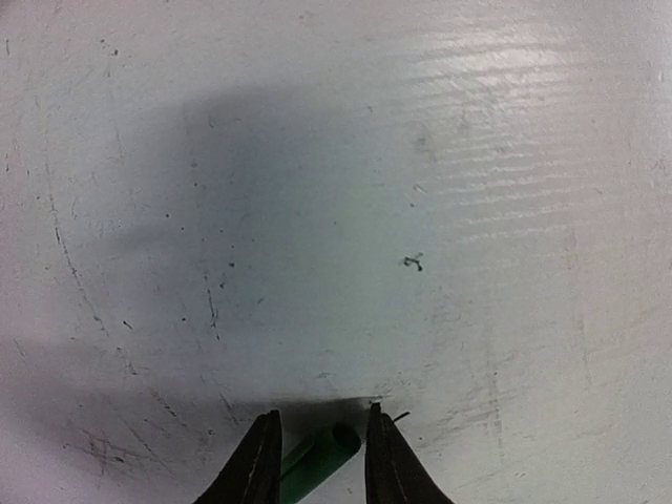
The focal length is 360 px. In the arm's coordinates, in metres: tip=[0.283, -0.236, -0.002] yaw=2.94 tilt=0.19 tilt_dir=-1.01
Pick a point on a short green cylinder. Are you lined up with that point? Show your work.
Short green cylinder: at (315, 467)
Spot straight below the gripper: (328, 425)
Gap right in the picture ~ -0.003 m
Gap up in the picture ~ -0.013 m
Picture right, in the arm's axes = (cos(yaw), sin(yaw)) = (cos(2.94), sin(2.94)) = (-0.980, 0.200)
Picture up, in the arm's axes = (-sin(yaw), cos(yaw)) = (-0.200, -0.980)
Move = gap right * picture right + gap up * picture up = -0.003 * (-0.980, 0.200) + (-0.013) * (-0.200, -0.980) = (0.006, 0.012) m
Target = tip + move = (0.283, -0.236) + (0.006, 0.012) = (0.289, -0.224) m
Distance to move = sqrt(0.006**2 + 0.012**2) = 0.013 m
Lined up (within 0.02 m)? 0.013 < 0.02, so yes
